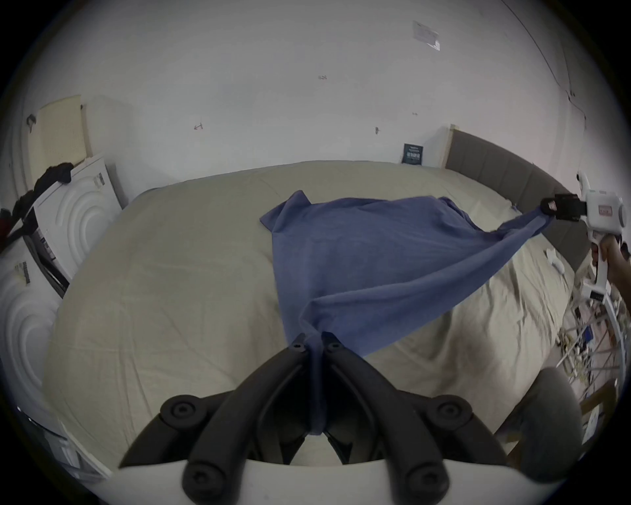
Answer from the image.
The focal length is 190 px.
Compute the depth of pixel (293, 271) in camera coordinates. In inches, please. Digits only. -> 12.0
How far does the camera sit from pixel (273, 382), in inches? Digits only. -> 2.4
Quick check: how far is pixel (193, 280) from pixel (375, 171), in inches? Digits only. -> 32.9
